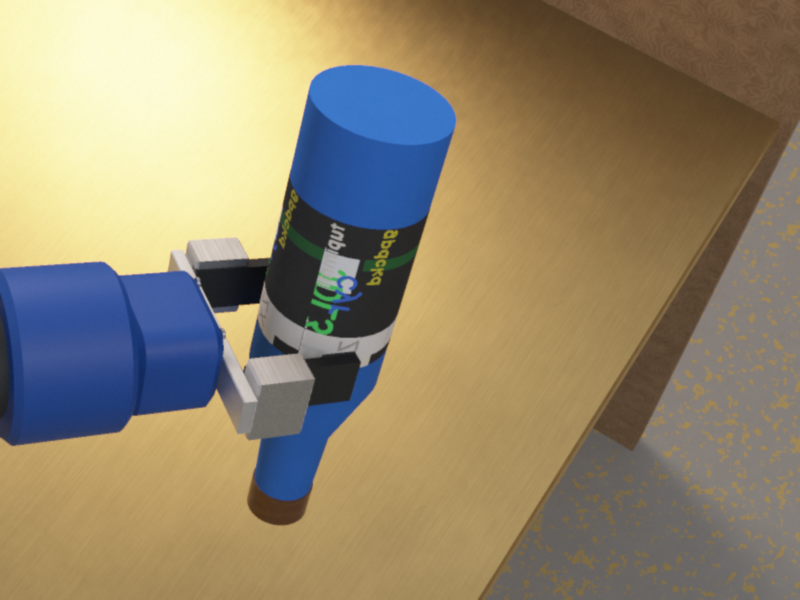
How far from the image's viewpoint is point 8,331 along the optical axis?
50.3cm

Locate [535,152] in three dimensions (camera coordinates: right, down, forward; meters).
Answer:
(0.101, -0.110, 0.989)

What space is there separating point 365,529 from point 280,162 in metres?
0.286

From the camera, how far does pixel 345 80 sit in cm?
53.5

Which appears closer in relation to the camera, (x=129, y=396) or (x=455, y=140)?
(x=129, y=396)

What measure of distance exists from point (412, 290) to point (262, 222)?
12.1cm

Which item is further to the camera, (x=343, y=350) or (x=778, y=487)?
(x=778, y=487)

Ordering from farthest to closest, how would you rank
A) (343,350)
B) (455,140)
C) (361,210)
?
(455,140) → (343,350) → (361,210)

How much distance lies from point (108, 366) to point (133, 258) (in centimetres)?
43.9

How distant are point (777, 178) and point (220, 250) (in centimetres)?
135.8

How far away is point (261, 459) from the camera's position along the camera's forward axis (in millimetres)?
635

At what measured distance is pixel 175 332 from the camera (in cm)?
53.4

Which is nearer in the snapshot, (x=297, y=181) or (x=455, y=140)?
(x=297, y=181)

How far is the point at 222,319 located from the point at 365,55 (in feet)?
0.809

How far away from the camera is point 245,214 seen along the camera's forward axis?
3.152ft

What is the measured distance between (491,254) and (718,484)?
2.552 feet

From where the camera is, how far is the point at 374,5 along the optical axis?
1.048 m

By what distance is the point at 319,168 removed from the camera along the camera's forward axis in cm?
52.0

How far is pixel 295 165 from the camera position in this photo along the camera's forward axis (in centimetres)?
53.5

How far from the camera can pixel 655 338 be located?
54.10 inches

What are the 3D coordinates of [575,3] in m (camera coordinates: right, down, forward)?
(0.136, -0.230, 1.032)

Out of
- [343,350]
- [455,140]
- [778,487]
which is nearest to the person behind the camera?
[343,350]

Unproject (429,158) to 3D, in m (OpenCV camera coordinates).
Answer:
(0.011, -0.055, 0.518)
